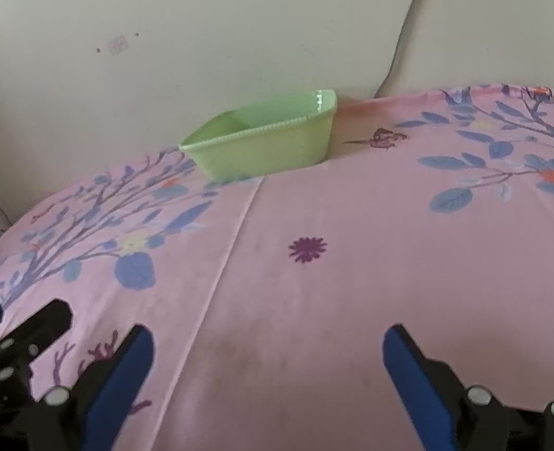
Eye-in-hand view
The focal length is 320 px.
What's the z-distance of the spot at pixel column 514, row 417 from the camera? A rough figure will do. ~6 cm
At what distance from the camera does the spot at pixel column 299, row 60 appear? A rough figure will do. ~41 cm
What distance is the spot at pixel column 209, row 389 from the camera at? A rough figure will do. ~14 cm
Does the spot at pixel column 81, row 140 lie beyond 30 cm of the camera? Yes
